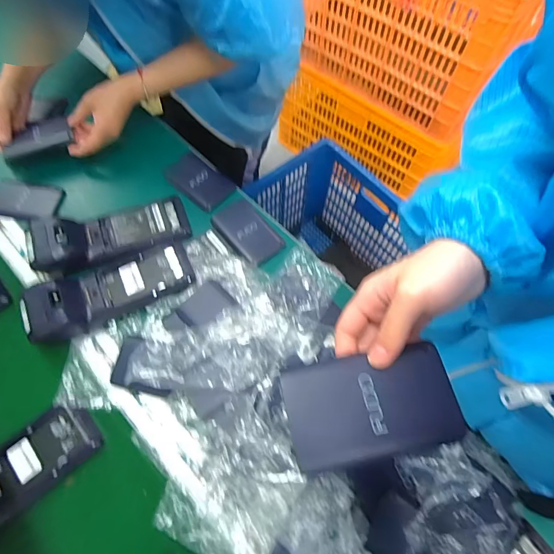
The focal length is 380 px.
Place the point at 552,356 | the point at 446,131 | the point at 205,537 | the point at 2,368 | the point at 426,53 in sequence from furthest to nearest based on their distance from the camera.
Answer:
1. the point at 446,131
2. the point at 426,53
3. the point at 2,368
4. the point at 205,537
5. the point at 552,356

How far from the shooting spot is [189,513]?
0.415 metres

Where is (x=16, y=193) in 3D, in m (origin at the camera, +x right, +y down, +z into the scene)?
(-0.422, -0.135, 0.623)

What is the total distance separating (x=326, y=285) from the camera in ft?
1.843

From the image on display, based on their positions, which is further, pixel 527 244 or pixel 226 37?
pixel 226 37

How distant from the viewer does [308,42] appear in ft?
3.923

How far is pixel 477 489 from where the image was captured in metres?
0.422

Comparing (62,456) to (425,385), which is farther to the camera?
(62,456)

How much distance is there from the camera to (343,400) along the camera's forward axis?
25.5cm

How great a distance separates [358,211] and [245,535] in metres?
0.962

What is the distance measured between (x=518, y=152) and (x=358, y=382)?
0.641 ft

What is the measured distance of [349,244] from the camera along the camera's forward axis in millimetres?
1339

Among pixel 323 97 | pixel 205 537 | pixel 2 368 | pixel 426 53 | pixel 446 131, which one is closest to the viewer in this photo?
pixel 205 537

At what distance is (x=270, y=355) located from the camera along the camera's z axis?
48.2cm

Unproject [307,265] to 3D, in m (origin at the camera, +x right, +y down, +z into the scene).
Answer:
(0.046, -0.017, 0.568)

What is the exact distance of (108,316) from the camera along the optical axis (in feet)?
1.736

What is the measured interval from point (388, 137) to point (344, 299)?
2.797 ft

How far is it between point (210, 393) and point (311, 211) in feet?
3.255

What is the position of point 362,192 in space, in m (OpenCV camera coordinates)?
(0.249, -0.246, 1.128)

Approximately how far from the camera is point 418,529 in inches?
16.14

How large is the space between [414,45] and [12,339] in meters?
1.067

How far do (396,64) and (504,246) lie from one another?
3.224ft

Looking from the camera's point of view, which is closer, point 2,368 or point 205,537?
point 205,537
